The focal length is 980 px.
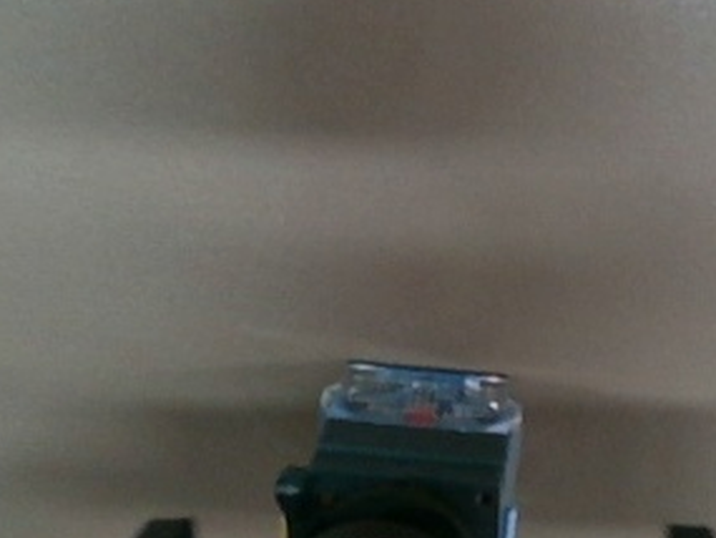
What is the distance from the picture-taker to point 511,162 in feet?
0.59

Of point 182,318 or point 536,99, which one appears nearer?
point 536,99

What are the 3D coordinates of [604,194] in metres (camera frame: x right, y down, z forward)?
(0.046, -0.014, 0.178)

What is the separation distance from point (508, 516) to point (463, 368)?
1.29 inches

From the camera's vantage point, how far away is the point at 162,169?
0.622 feet

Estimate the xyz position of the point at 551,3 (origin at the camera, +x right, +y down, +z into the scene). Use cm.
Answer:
(3.5, -4.8, 16.9)

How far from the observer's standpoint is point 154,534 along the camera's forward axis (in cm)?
15.3

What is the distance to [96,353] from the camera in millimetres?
203

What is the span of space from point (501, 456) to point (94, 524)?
0.09 meters

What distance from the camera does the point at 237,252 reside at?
193mm

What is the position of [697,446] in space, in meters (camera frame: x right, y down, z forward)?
(0.069, 0.036, 0.191)

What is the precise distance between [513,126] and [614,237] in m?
0.03

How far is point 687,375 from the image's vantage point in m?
0.19

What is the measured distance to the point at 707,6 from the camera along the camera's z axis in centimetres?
16.5

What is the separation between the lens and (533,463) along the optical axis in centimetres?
19.8

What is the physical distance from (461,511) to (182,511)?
7.5cm

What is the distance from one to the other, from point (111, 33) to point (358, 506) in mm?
96

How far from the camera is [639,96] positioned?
0.564ft

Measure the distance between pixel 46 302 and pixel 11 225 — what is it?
0.02m

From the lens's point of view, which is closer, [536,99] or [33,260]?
[536,99]
